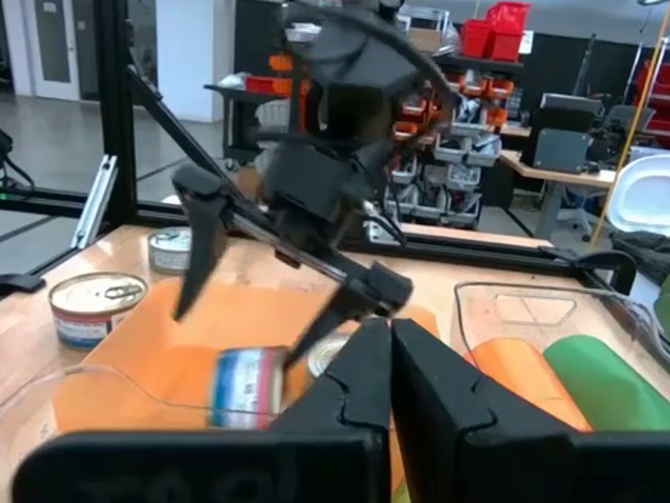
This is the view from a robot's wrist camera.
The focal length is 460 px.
Question: Check which of the surface at <492, 89> and the surface at <363, 32> is farther from the camera.
Answer: surface at <492, 89>

Question: Check which of the surface at <70, 246> and the surface at <617, 20> is farther from the camera.
Answer: surface at <617, 20>

Question: Check which of the surface at <383, 242> and the surface at <460, 220> is farther from the camera.
Answer: surface at <460, 220>

Question: Quick one: depth of the surface at <590, 260>, in mm? Leave out the unit.
Answer: 714

Question: Please give distance of the surface at <70, 246> from the surface at <590, 260>. [mm] Leave out the unit.
Answer: 747

